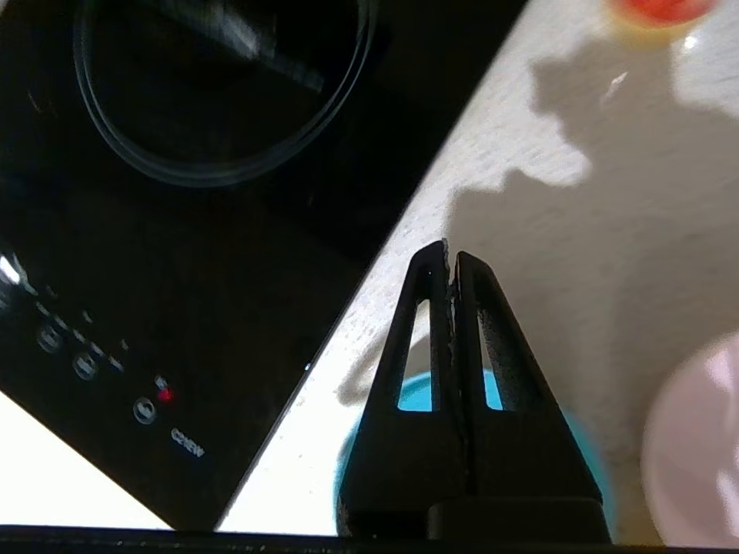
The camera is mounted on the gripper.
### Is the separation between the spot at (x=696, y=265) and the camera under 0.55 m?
yes

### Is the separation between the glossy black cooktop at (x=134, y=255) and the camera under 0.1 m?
no

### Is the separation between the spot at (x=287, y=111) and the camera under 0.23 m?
no

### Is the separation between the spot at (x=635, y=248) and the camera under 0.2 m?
no

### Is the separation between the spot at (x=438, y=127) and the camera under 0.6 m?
yes

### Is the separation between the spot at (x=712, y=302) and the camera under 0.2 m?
no

